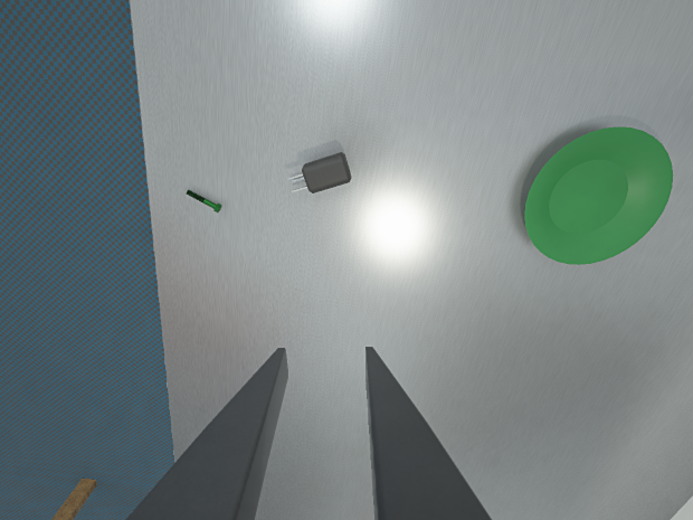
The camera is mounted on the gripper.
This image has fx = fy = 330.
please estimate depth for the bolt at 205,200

13.9in.

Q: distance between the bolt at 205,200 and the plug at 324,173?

5.3in.

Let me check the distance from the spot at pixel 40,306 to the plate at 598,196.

75.3in.

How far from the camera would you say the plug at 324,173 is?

12.5in.

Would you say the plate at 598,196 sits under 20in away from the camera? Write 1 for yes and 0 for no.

1

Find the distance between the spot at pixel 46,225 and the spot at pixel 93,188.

10.5in.

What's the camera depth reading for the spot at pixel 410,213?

14.2in.

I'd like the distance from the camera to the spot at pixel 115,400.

64.4in.

